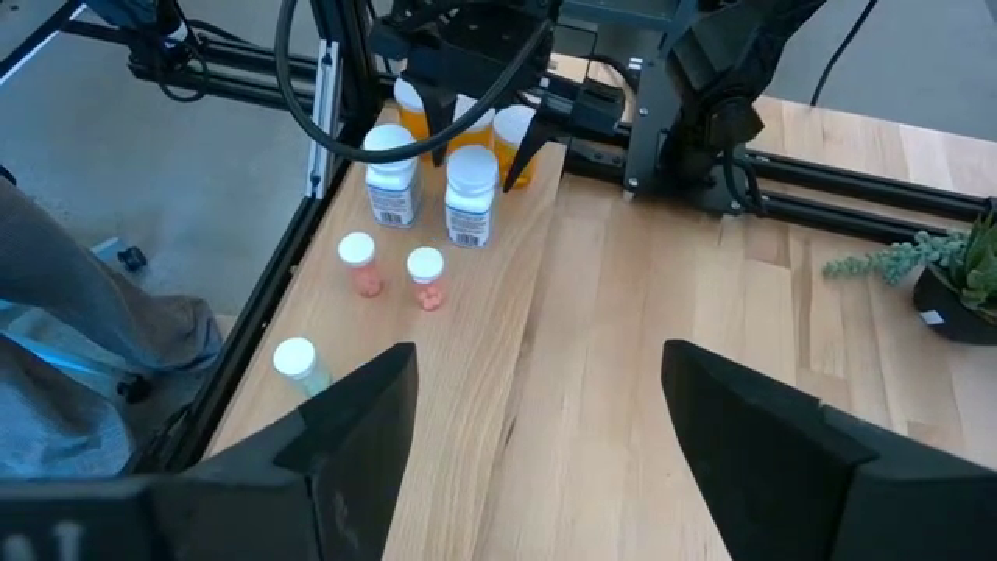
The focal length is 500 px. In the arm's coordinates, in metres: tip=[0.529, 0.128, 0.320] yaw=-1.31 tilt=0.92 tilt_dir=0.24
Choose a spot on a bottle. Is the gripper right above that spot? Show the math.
Bottle: pixel (472, 165)
Where the gripper would land: (500, 524)
Gap right in the picture ≈ -0.024 m
Gap up in the picture ≈ 0.232 m
Picture right, in the arm's axes = (cos(yaw), sin(yaw)) = (cos(-1.31), sin(-1.31)) = (0.258, -0.966)
Picture up, in the arm's axes = (-sin(yaw), cos(yaw)) = (0.966, 0.258)
Move = gap right × picture right + gap up × picture up = -0.024 × (0.258, -0.966) + 0.232 × (0.966, 0.258) = (0.218, 0.083) m
Target = tip + move = (0.529, 0.128) + (0.218, 0.083) = (0.747, 0.211) m
Distance to move = √(0.218² + 0.083²) = 0.233 m
Lined up (within 0.02 m)? 0.233 ≥ 0.02, so no
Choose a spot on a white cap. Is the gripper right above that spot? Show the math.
White cap: pixel (424, 264)
Where the gripper would land: (500, 524)
Gap right in the picture ≈ -0.058 m
Gap up in the picture ≈ 0.159 m
Picture right, in the arm's axes = (cos(yaw), sin(yaw)) = (cos(-1.31), sin(-1.31)) = (0.258, -0.966)
Picture up, in the arm's axes = (-sin(yaw), cos(yaw)) = (0.966, 0.258)
Move = gap right × picture right + gap up × picture up = -0.058 × (0.258, -0.966) + 0.159 × (0.966, 0.258) = (0.139, 0.097) m
Target = tip + move = (0.529, 0.128) + (0.139, 0.097) = (0.668, 0.225) m
Distance to move = √(0.139² + 0.097²) = 0.169 m
Lined up (within 0.02 m)? 0.169 ≥ 0.02, so no
